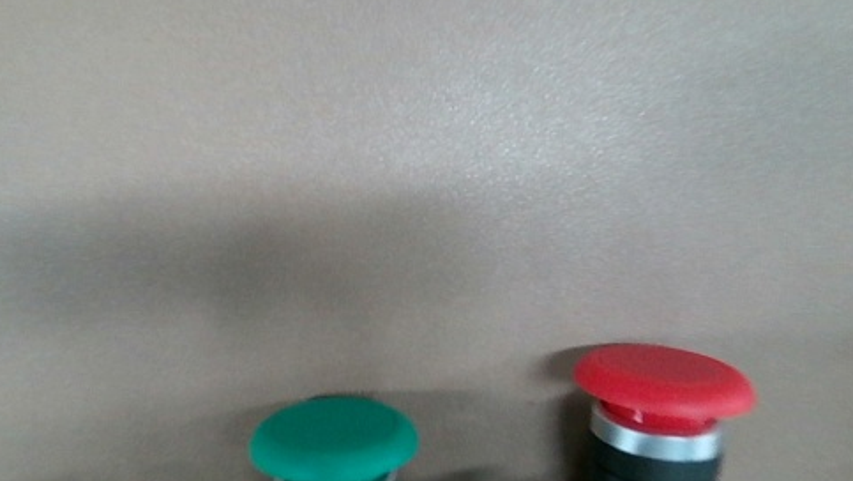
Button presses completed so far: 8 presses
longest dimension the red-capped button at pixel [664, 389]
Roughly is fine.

The true length of the red-capped button at pixel [664, 389], not its pixel size, is 4 centimeters.

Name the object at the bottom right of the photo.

It is a push button with a red mushroom-shaped cap.

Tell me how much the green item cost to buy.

Can't tell from the photo.

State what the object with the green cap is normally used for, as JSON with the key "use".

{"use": "pressing to start or switch on a machine"}

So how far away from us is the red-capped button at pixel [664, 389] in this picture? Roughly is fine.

Measured from the camera, the red-capped button at pixel [664, 389] is 15 centimeters away.

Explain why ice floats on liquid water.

Ice floats because water expands as it freezes, making ice less dense than liquid water.

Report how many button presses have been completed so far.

So far, 8 presses have been completed.

